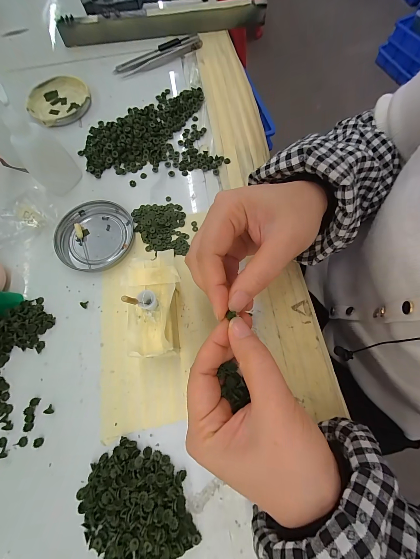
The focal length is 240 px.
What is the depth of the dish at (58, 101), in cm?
32.0
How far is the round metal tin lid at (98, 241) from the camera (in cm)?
25.4
